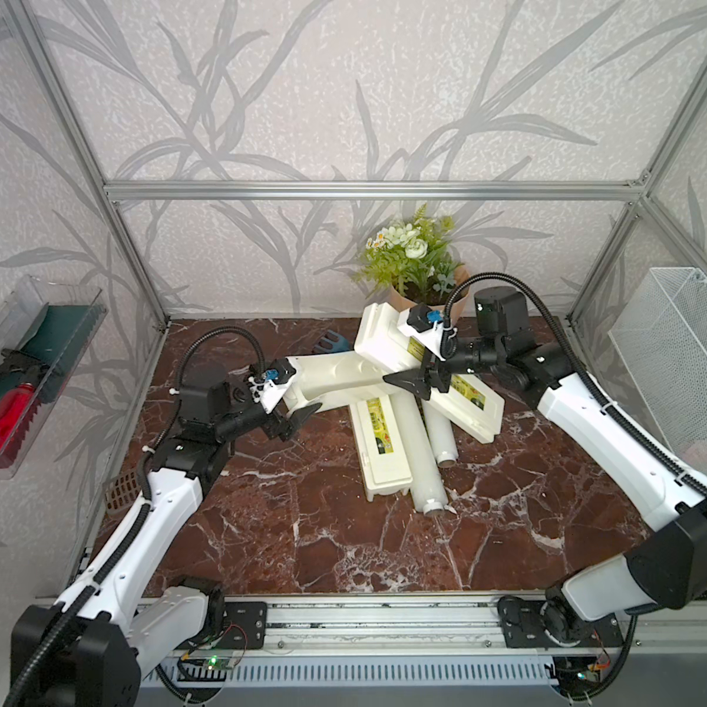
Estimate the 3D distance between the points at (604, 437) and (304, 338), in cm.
82.4
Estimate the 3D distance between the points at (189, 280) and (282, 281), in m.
0.25
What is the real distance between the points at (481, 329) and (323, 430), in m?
0.51
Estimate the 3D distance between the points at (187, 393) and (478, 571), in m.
0.62
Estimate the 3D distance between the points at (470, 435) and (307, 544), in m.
0.38
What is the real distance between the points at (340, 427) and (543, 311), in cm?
56.6
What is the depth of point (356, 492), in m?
0.91
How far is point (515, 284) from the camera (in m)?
0.58
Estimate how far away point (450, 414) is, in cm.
74.6
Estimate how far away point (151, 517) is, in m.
0.49
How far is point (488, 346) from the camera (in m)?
0.63
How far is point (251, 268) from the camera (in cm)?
114.9
